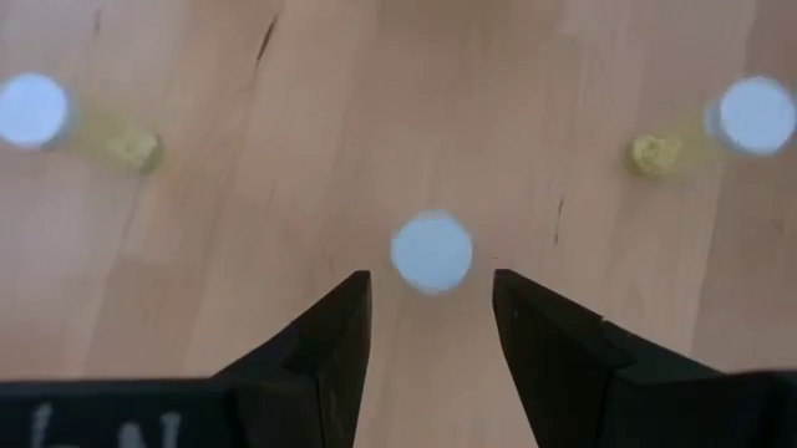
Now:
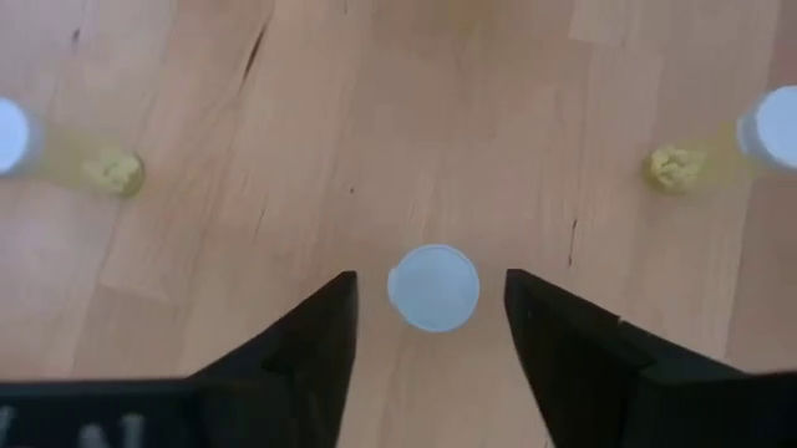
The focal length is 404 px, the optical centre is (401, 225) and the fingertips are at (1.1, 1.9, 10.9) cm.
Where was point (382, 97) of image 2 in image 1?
[385, 86]
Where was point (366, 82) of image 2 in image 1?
[370, 73]
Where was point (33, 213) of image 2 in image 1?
[57, 186]
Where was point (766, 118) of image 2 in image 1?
[730, 108]
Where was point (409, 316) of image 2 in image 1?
[408, 276]
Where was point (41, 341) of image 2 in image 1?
[65, 310]
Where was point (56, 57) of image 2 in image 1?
[81, 40]
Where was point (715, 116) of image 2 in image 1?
[691, 107]
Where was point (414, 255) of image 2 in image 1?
[414, 224]
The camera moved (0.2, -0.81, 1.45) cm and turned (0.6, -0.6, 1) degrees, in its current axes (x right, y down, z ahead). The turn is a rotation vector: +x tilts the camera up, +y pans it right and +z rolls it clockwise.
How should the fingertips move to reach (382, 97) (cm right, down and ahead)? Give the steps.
In image 1: (385, 86)
Lens distortion: small
With the camera's turn undone = (385, 86) rotated by (-0.6, 0.6, -1) degrees = (387, 91)
Disparity in y = 91 - 97 = -6 px, too small to triangulate
Estimated depth ~ 18.5 cm
Right of the camera = (x - centre x) * depth / focal length = (382 - 401) * 18.5 / 404 = -0.9 cm
Down from the camera = (y - centre y) * depth / focal length = (97 - 225) * 18.5 / 404 = -5.9 cm
Offset = (right, down, depth) - fingertips = (-0.9, -5.9, 18.5) - (1.1, 1.9, 10.9) = (-2.0, -7.8, 7.6) cm
Between the fingers? no
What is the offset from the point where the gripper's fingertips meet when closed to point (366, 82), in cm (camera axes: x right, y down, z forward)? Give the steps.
In image 1: (370, 73)
Lens distortion: small
With the camera's turn undone = (370, 73) rotated by (-0.6, 0.6, -1) degrees = (372, 78)
Disparity in x = 372 - 366 = 6 px, too small to triangulate
Estimated depth ~ 18.5 cm
Right of the camera = (x - centre x) * depth / focal length = (366 - 401) * 18.5 / 404 = -1.6 cm
Down from the camera = (y - centre y) * depth / focal length = (82 - 225) * 18.5 / 404 = -6.5 cm
Offset = (right, down, depth) - fingertips = (-1.6, -6.5, 18.5) - (1.1, 1.9, 10.9) = (-2.7, -8.4, 7.6) cm
Between the fingers? no
